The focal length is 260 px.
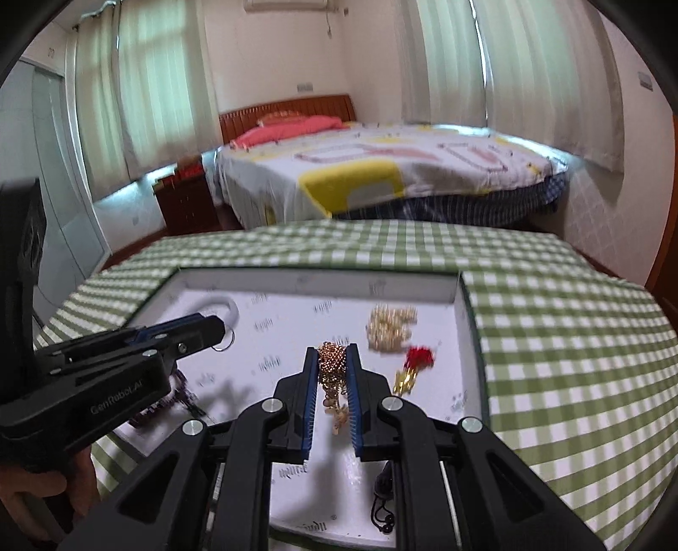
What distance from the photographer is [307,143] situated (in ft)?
3.355

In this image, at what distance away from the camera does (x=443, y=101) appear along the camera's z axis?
4.190 feet

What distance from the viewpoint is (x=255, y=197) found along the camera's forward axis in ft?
2.450

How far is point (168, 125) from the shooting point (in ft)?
5.242

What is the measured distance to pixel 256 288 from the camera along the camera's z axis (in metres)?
0.282

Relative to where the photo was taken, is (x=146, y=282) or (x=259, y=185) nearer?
(x=146, y=282)

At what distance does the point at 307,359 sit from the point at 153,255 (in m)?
0.490

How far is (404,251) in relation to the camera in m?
0.308

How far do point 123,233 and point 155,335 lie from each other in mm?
2685

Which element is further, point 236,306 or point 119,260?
point 119,260

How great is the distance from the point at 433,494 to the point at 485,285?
0.814ft

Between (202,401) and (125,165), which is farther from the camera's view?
(125,165)

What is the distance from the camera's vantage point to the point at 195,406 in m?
0.171

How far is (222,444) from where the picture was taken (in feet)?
0.209

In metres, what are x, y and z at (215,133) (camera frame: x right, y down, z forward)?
(-1.013, -1.388, 1.815)

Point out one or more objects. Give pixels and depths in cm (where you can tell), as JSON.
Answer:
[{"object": "black cord", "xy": [379, 503]}, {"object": "gold bead chain", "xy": [333, 373]}, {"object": "red tassel earring", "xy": [420, 358], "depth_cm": 17.9}]

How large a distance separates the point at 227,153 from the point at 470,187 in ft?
5.556

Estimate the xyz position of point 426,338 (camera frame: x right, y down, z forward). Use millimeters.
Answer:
(79, 39, 203)
